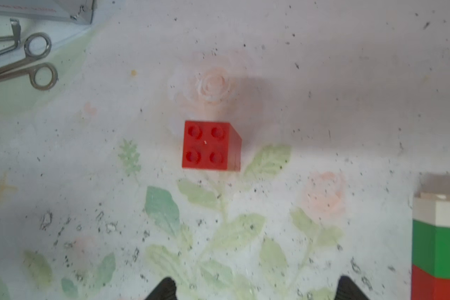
Relative to my fingers, the lime green brick at (443, 247) is on my right.
Your fingertips get to the red lego brick at (211, 147) if you move the hand 3.2cm to the left, 1.7cm up and 8.6cm forward.
The approach depth from the fingertips to the lime green brick at (443, 247) is about 8.0cm.
